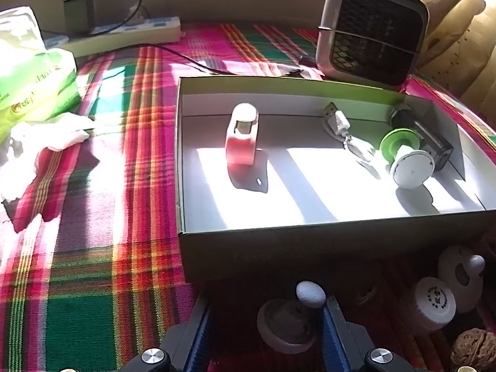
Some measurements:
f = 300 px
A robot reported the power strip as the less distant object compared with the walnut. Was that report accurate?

no

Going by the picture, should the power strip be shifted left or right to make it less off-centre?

right

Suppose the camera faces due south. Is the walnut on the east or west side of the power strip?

west

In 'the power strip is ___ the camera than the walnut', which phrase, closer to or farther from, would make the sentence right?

farther from

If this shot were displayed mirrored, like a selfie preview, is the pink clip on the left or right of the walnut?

right

